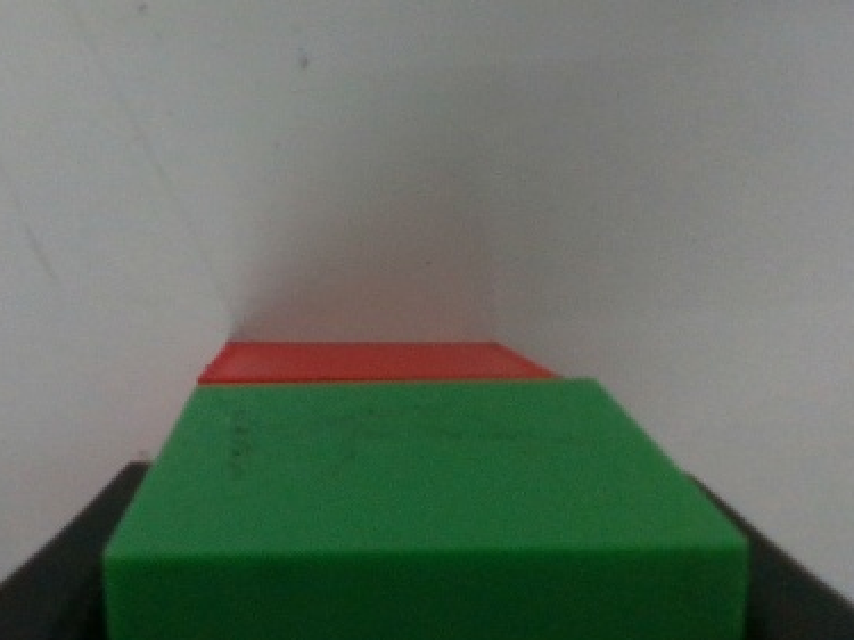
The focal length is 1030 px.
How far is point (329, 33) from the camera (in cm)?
17.9
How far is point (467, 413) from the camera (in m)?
0.120
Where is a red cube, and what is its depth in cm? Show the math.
Location: (374, 360)
Edges: (210, 364), (538, 364)
Apparent size = 538 - 210 = 328 px
Actual size ≈ 5.7 cm
Depth = focal length × actual size / apparent size = 1030 × 5.7 / 328 = 17.9 cm
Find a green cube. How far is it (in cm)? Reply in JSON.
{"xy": [427, 534], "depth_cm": 8.7}
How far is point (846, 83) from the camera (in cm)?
18.5
